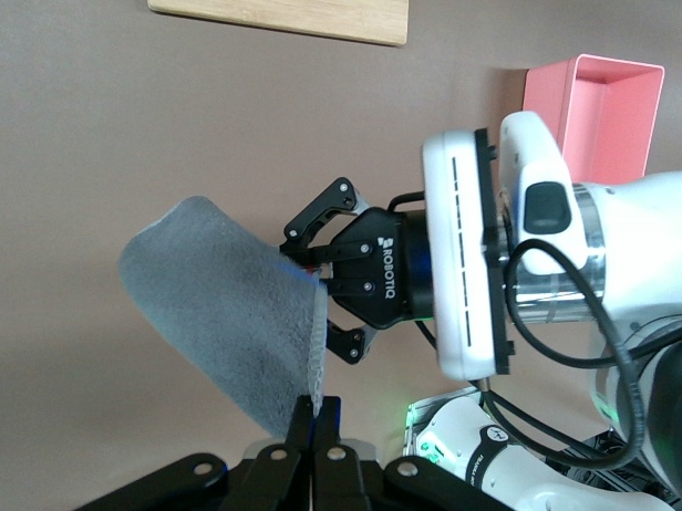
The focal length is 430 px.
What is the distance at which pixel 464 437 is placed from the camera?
2.718 ft

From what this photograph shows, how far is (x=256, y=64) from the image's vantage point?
0.54 meters

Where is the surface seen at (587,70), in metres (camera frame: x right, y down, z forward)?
(0.429, -0.323, 0.739)

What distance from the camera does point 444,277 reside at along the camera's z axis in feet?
0.69

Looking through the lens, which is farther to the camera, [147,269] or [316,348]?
[147,269]

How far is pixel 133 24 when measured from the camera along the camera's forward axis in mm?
473

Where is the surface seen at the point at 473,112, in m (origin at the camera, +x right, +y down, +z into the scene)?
(0.223, -0.241, 0.720)

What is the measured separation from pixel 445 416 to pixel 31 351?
73.1 centimetres

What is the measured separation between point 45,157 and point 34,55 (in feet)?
0.33

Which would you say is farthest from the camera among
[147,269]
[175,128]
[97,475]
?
[97,475]

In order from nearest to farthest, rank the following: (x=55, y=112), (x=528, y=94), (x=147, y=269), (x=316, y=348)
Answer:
(x=316, y=348), (x=147, y=269), (x=55, y=112), (x=528, y=94)

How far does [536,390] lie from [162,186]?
3.157 feet

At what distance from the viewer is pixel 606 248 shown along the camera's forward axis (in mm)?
213

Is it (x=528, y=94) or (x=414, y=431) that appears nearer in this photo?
(x=528, y=94)

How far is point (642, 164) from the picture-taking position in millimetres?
786

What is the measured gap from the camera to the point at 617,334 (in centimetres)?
19.1

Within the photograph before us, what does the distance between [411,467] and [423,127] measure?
0.64 meters

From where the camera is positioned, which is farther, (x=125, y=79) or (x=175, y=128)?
(x=175, y=128)

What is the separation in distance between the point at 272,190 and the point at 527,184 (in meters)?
0.44

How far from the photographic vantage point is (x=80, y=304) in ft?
1.69

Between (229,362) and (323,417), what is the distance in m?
0.06

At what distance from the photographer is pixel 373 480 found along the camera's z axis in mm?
112

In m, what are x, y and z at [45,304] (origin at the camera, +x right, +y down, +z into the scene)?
(-0.344, 0.058, 0.499)
